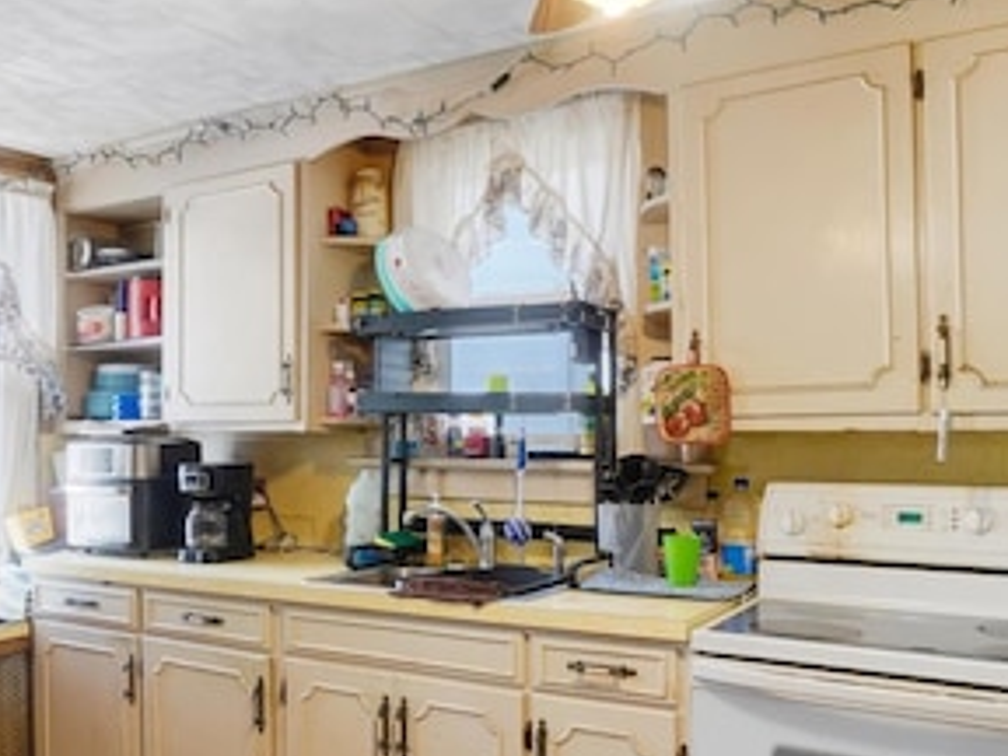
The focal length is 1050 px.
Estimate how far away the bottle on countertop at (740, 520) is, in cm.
266.8
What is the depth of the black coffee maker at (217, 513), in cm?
326.6
